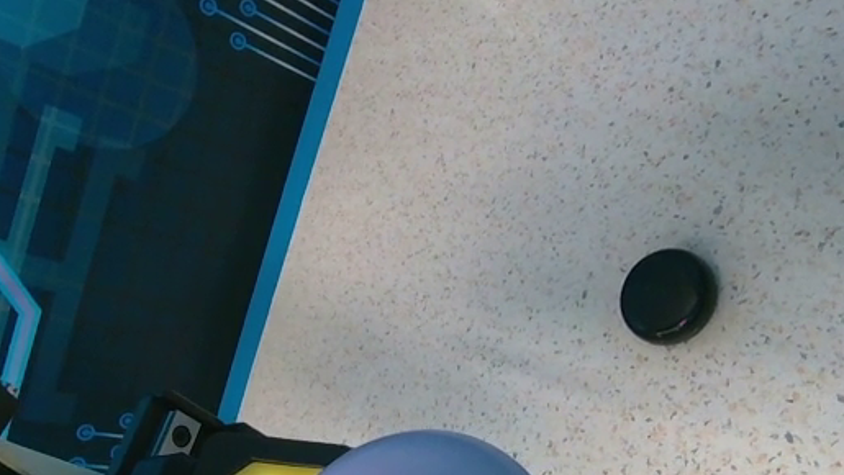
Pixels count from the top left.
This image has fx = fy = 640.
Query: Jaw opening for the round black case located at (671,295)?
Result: 4.5cm
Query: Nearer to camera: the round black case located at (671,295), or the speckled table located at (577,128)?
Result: The round black case
